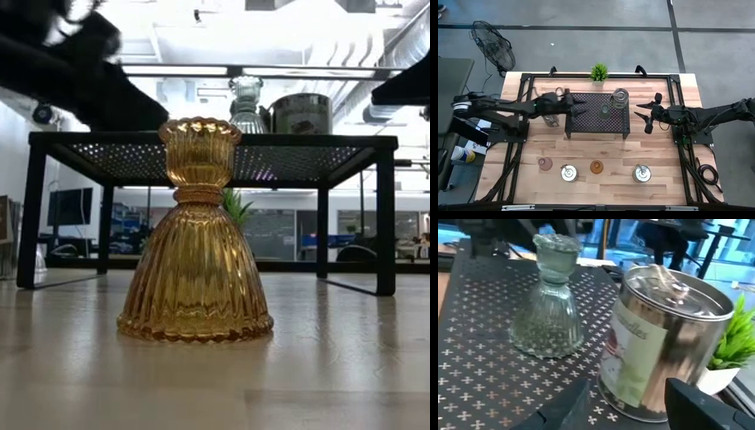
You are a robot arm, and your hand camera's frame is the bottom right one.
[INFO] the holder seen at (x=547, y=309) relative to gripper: 5.9 cm to the left, 0.3 cm up and 12.0 cm forward
